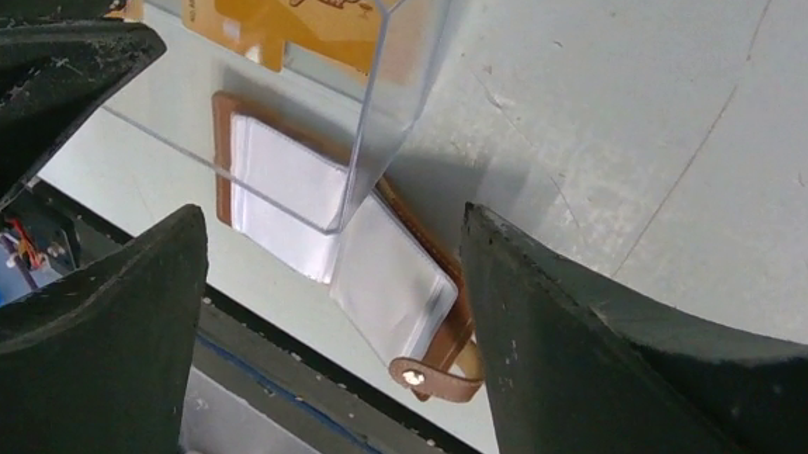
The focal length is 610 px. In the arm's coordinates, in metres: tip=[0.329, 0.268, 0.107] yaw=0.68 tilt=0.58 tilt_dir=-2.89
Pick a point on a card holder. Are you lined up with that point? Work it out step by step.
Card holder: at (385, 267)
Where the gripper would land: (468, 57)
Offset right in the picture: about -0.018 m
Offset up in the picture: about -0.103 m
Picture right, in the arm's axes = (cos(yaw), sin(yaw)) = (cos(0.68), sin(0.68)) = (0.778, 0.629)
Picture up, in the arm's axes = (-sin(yaw), cos(yaw)) = (-0.629, 0.778)
Move = offset right * picture right + offset up * picture up = -0.018 * (0.778, 0.629) + (-0.103) * (-0.629, 0.778) = (0.051, -0.091) m
New position = tip + move = (0.329, 0.268) + (0.051, -0.091) = (0.380, 0.177) m
Length of the move = sqrt(0.051^2 + (-0.091)^2) = 0.104 m
Lined up (within 0.02 m)? 0.104 >= 0.02, so no
